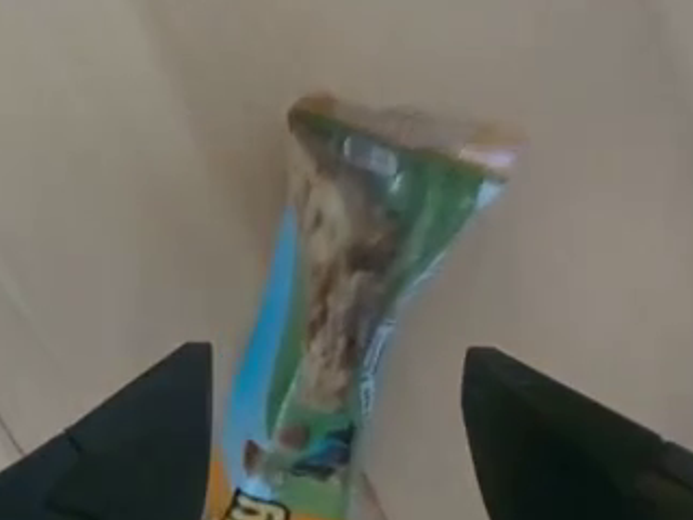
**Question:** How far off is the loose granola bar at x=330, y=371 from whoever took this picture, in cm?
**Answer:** 14.2 cm

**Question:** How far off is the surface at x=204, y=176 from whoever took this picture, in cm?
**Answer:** 14.3 cm

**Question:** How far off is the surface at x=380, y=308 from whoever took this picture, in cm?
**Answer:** 14.2 cm

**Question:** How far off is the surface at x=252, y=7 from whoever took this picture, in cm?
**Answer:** 13.7 cm

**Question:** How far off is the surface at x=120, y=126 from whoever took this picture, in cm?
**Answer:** 13.9 cm

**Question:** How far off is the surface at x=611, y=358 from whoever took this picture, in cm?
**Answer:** 16.3 cm

